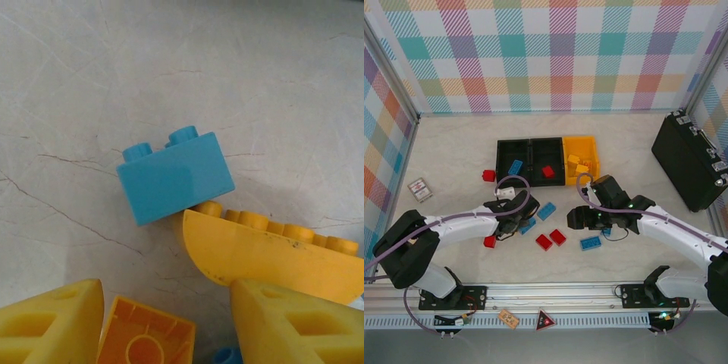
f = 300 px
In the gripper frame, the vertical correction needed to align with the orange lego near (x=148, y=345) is 30 mm down.
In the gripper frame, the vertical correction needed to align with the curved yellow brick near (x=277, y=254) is 14 mm up.
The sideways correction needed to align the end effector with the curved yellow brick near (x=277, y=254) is 32 mm right.
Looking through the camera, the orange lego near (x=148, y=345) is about 110 mm away.
